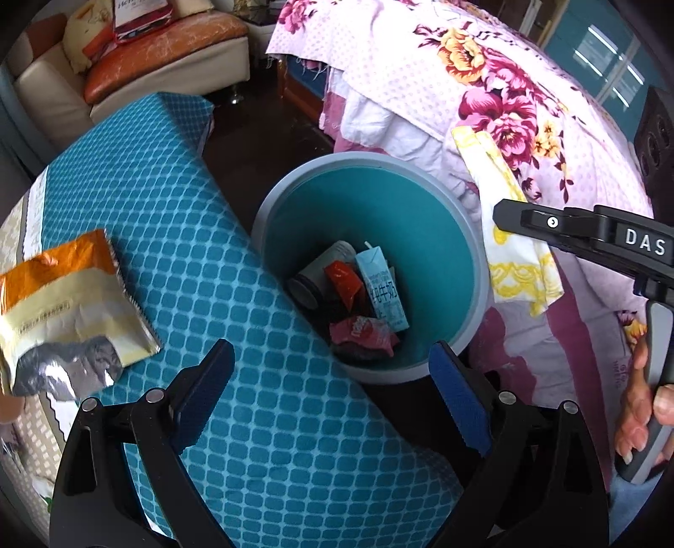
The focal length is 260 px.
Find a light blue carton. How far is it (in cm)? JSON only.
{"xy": [381, 287], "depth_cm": 34.4}
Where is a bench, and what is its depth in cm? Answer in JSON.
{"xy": [177, 202], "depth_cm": 16.1}
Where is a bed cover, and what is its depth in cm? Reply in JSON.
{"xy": [506, 93], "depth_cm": 20.1}
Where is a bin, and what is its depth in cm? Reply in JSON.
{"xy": [476, 253], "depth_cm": 24.4}
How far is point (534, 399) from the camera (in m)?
0.379
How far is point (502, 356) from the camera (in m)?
0.397
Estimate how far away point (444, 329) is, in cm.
25.5
